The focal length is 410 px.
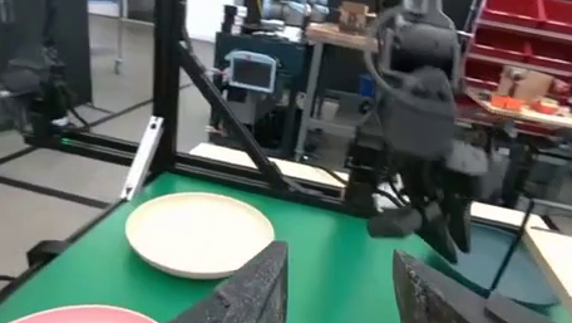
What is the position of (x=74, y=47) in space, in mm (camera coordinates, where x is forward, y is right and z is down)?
(2975, -1511, -813)

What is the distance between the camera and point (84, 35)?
10.054ft

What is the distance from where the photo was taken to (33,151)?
2495mm

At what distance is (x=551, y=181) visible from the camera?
8.246ft

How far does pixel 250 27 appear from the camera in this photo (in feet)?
8.251

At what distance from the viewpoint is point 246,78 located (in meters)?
2.462

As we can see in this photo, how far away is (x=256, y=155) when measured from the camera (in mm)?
670

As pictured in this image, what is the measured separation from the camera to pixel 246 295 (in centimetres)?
7.2

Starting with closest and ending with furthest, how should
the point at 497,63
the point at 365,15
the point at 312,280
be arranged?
the point at 312,280 → the point at 365,15 → the point at 497,63

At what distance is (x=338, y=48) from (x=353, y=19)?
0.677 feet

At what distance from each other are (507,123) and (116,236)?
276.9cm

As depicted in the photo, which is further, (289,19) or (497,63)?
(497,63)

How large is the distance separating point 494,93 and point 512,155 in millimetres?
574

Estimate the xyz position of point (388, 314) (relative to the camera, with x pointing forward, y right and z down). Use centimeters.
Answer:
(46.3, 12.0, 17.9)

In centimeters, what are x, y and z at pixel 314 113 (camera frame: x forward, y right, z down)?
(278.9, 19.4, -32.1)

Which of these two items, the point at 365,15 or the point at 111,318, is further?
the point at 365,15

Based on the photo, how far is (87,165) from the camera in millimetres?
2436

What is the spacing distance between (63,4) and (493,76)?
3.360 meters

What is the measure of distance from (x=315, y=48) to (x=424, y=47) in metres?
2.208

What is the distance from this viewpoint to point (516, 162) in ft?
8.103

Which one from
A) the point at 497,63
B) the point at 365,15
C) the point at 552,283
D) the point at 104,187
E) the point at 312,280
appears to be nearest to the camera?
the point at 552,283

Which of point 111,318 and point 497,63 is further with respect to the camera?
point 497,63

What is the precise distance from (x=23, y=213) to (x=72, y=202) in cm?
21.4
